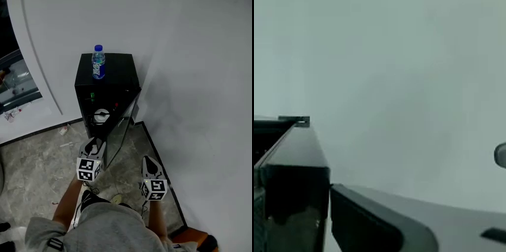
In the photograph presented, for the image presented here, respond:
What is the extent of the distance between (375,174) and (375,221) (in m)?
0.742

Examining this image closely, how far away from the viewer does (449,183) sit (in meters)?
0.731

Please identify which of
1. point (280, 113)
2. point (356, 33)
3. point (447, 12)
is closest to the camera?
point (447, 12)

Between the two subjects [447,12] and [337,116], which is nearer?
[447,12]

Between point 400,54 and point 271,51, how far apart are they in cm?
65.1

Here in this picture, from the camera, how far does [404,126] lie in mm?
757

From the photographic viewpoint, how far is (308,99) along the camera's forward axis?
33.77 inches

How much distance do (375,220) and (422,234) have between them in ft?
0.069

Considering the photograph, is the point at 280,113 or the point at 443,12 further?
the point at 280,113

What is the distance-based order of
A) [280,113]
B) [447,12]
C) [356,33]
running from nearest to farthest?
[447,12], [356,33], [280,113]

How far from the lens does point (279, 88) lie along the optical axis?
820mm

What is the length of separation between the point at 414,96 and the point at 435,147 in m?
0.204

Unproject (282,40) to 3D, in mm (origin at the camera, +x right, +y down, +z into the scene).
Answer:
(-491, -464, 798)

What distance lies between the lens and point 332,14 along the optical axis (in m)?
0.782

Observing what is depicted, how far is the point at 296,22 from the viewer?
2.578 ft

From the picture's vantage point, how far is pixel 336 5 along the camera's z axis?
0.770m

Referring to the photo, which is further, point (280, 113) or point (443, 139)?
point (280, 113)

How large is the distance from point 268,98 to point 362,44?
542 mm

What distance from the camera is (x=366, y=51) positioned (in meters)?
0.764

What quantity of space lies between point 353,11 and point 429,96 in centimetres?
51.1

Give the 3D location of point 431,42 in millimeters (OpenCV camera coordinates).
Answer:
(218, -310, 700)

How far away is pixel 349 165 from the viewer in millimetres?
829

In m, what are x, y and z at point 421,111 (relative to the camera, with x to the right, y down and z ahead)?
(0.157, -0.054, 0.737)
